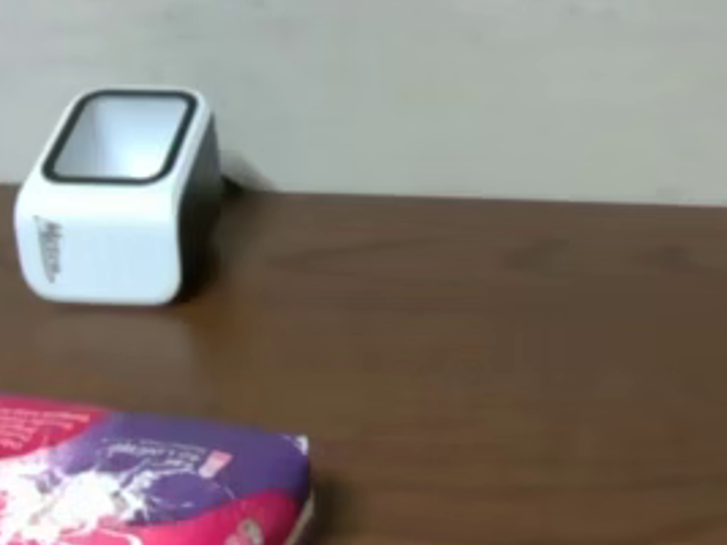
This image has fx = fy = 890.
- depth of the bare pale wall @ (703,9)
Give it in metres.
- Looks like 0.524 metres.
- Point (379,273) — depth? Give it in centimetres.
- Estimated at 51.2 centimetres.
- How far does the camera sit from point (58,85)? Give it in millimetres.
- Maybe 624 millimetres.
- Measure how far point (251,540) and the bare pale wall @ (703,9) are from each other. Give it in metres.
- That's roughly 0.429 metres.
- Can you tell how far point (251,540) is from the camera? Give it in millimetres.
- It's roughly 259 millimetres from the lens.
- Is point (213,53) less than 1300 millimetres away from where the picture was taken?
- Yes
